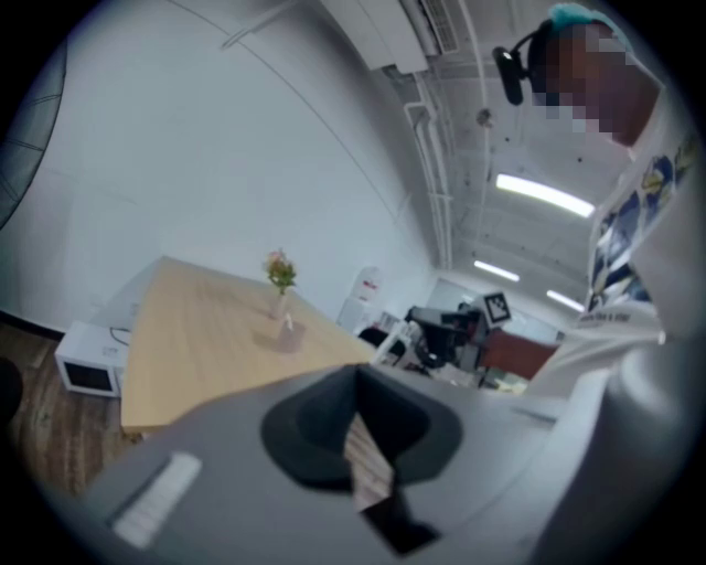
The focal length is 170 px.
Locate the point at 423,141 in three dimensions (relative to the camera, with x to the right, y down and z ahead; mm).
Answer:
(728, -1482, 1370)

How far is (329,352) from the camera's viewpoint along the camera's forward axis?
674 mm

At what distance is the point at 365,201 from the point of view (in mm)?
1732

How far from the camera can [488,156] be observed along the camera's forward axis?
4.039 feet

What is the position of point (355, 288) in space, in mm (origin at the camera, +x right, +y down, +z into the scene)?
(25, 84, 2172)

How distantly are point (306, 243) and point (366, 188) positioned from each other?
926mm

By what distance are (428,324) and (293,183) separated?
4.190 feet

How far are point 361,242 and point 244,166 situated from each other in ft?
4.605

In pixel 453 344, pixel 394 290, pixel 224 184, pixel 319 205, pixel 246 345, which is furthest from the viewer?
pixel 394 290

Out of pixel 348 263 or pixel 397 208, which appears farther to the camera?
pixel 397 208

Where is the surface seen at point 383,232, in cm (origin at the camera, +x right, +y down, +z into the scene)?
(40.5, -68.8, 221.6)

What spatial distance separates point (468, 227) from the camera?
3756mm

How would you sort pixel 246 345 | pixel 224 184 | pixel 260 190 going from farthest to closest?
pixel 260 190 → pixel 224 184 → pixel 246 345

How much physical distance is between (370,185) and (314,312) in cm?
147.7

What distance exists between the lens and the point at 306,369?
0.492 metres

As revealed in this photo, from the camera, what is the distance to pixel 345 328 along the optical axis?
2078 mm

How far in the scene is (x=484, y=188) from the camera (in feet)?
5.495

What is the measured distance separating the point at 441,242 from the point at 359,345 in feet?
11.480

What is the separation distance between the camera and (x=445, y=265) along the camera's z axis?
15.554ft

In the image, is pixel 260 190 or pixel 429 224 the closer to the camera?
pixel 260 190

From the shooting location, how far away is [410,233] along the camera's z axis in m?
2.888

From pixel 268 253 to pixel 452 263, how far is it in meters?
5.450
